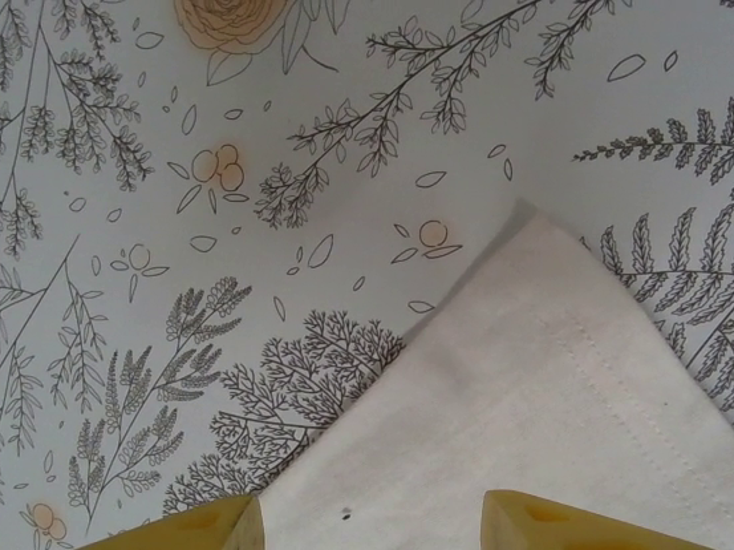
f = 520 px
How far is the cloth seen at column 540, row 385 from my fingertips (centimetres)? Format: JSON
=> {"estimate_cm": 6}
